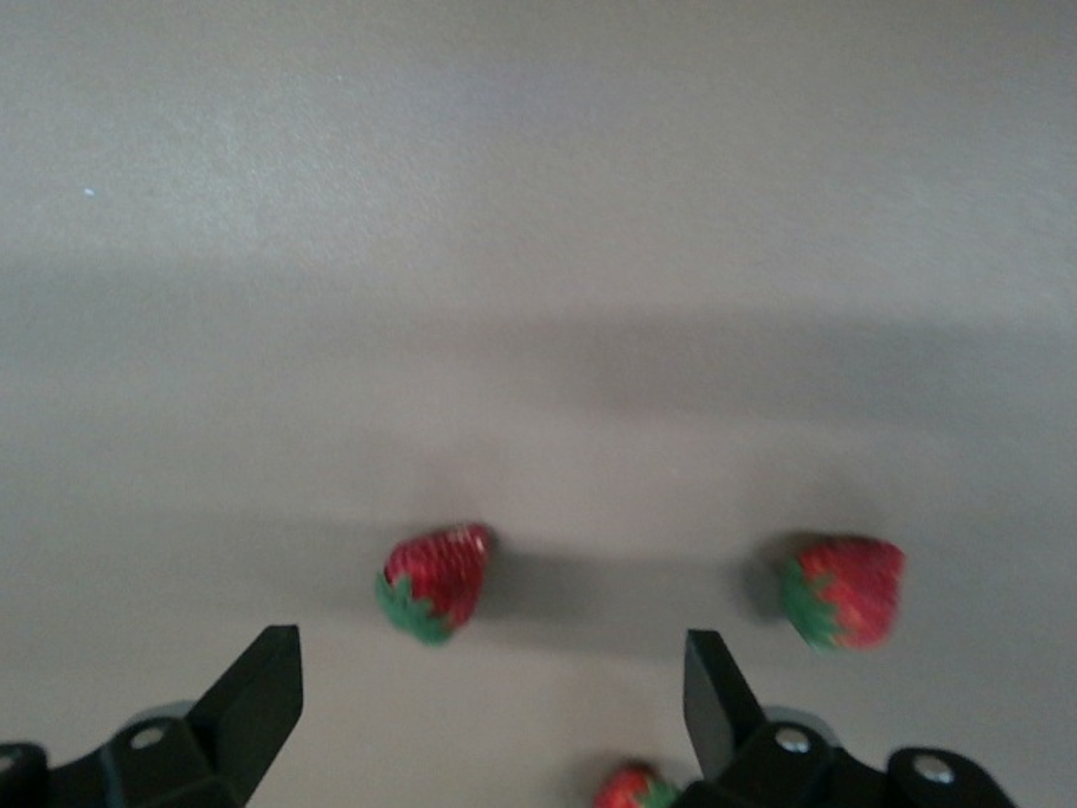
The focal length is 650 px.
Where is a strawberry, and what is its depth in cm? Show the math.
Pixel: (438, 579)
Edges: (406, 631), (459, 526)
Size in pixels = √((459 - 406)² + (631 - 526)²) = 118 px
True size ≈ 3.4 cm
Depth = focal length · true size / size in pixels = 650 · 3.4 / 118 = 18.7 cm
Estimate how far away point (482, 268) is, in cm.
18.8
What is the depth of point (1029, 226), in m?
0.177
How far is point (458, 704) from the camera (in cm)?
21.8
